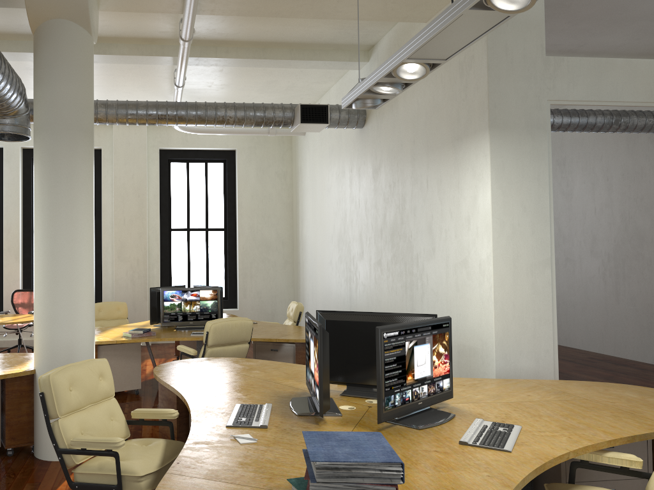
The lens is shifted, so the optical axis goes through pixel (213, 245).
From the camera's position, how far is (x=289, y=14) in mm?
5733

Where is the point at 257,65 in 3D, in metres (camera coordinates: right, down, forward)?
(0.58, -2.43, 7.66)

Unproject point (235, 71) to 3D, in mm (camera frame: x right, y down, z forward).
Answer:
(327, -2560, 8361)

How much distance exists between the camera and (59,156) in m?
4.76

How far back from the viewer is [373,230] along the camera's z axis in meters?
7.47

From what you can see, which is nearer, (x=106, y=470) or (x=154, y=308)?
(x=106, y=470)

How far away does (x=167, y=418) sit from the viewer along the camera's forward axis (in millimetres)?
3616

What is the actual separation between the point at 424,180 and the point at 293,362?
256 centimetres

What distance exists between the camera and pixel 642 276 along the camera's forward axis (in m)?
8.81

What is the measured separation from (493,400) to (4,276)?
954 centimetres

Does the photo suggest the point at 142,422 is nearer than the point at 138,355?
Yes

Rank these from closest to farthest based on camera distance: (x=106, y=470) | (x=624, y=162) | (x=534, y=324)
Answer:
(x=106, y=470) < (x=534, y=324) < (x=624, y=162)

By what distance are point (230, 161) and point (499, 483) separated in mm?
9966

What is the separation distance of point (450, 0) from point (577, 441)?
430 cm

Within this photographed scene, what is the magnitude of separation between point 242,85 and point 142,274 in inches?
166

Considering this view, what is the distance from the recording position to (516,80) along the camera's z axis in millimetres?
4922

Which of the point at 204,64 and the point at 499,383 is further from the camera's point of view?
the point at 204,64

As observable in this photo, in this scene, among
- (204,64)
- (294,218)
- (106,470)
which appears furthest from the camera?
(294,218)

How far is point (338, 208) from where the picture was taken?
888cm

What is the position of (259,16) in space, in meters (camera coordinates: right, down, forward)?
(0.47, -2.33, 5.77)

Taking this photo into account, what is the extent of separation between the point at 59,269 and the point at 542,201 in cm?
419

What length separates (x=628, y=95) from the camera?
16.5 ft

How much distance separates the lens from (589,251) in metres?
9.89
